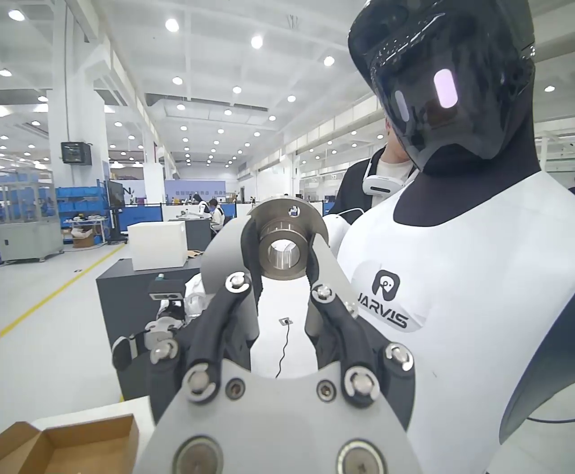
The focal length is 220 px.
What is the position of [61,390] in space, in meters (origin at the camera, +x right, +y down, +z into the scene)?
(-1.533, 1.057, 1.346)

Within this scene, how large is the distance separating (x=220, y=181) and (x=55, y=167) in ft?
13.99

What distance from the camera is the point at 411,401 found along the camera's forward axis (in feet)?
0.20

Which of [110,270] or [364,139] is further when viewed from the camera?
[364,139]

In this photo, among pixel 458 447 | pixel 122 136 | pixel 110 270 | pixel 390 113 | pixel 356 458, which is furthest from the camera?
pixel 122 136

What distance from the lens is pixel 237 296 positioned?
0.284 ft

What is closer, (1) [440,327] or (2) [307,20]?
(1) [440,327]

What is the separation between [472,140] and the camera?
224mm

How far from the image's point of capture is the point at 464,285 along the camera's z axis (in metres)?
0.19

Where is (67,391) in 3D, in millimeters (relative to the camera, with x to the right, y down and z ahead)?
(-1488, 1058, 1347)

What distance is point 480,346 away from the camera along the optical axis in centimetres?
16.8

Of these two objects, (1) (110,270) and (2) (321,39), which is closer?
(1) (110,270)

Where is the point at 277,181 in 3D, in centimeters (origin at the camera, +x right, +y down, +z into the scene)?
(-8.1, -220.5, 803.4)

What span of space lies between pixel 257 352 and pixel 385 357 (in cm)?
200.2

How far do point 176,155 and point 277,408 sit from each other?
8813 mm

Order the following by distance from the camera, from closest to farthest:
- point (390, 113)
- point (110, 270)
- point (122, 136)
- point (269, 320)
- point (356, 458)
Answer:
1. point (356, 458)
2. point (390, 113)
3. point (110, 270)
4. point (269, 320)
5. point (122, 136)

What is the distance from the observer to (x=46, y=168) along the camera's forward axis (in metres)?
4.66

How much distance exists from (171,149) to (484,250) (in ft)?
29.02

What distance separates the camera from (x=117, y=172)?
6.72 metres

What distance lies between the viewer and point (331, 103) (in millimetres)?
6556

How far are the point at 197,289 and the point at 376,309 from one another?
0.47 meters

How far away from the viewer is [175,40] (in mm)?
4279

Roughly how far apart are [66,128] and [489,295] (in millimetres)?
6620
